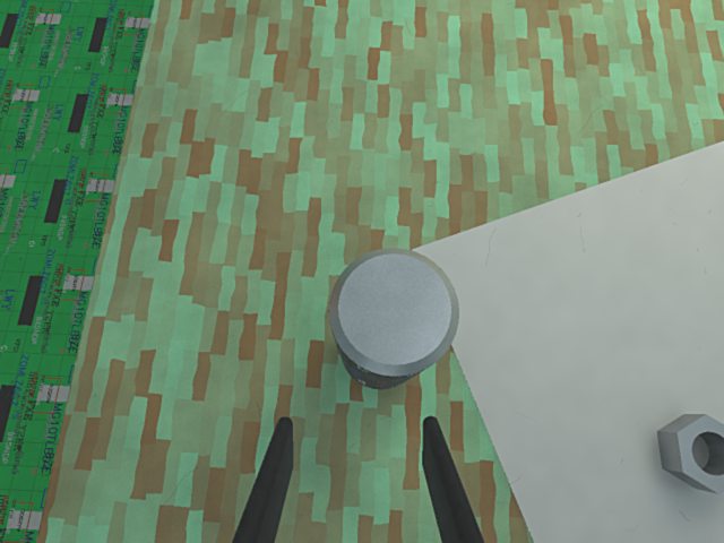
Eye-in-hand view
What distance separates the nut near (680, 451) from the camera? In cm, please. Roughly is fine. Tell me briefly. It's roughly 28 centimetres from the lens.
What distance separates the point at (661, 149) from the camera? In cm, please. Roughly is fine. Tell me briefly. It's roughly 36 centimetres from the lens.
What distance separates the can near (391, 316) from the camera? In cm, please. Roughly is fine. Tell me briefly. It's roughly 19 centimetres from the lens.
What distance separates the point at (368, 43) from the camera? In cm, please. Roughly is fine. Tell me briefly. It's roughly 39 centimetres from the lens.
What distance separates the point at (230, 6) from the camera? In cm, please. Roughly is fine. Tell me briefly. It's roughly 40 centimetres from the lens.
